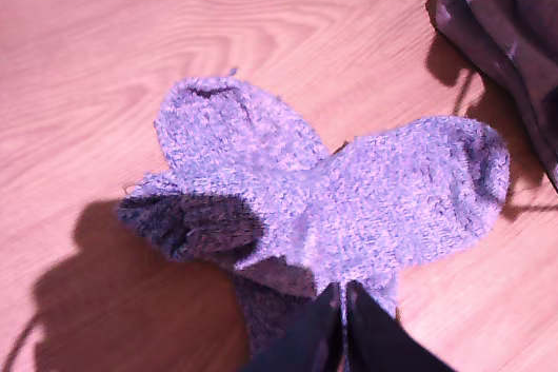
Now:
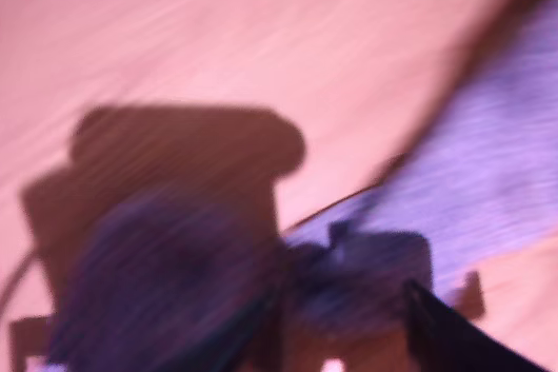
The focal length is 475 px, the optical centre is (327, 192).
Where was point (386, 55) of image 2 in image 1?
[318, 92]
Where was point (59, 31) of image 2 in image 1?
[88, 62]
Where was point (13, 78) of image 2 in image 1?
[53, 91]
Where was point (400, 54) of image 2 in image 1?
[328, 91]
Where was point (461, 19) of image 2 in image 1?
[371, 71]
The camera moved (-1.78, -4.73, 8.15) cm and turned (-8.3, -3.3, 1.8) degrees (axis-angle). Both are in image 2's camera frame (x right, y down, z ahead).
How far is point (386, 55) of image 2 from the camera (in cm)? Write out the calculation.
Match in image 1: (318, 92)
Lens distortion: small
With the camera's turn undone = (318, 92) rotated by (8.3, 3.3, -1.8) degrees = (341, 17)
Disparity in x = 341 - 386 = -45 px
Pixels from centre = 341 - 327 = 14 px
Depth = (focal length · move right - pixels from centre · move ahead) / disparity = (475 · (-1.78) - 14 · 8.15) / (-45) = (-845.5 - 114.1) / (-45) = -959.6 / (-45) = 21.3 cm
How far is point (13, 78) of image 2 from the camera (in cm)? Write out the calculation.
Match in image 1: (53, 91)
Lens distortion: small
With the camera's turn undone = (53, 91) rotated by (8.3, 3.3, -1.8) degrees = (74, 29)
Disparity in x = 74 - 13 = 61 px
Pixels from centre = 74 - 327 = -253 px
Depth = (focal length · move right - pixels from centre · move ahead) / disparity = (475 · (-1.78) - (-253) · 8.15) / 61 = (-845.5 - (-2061.95)) / 61 = 1216.45 / 61 = 19.9 cm
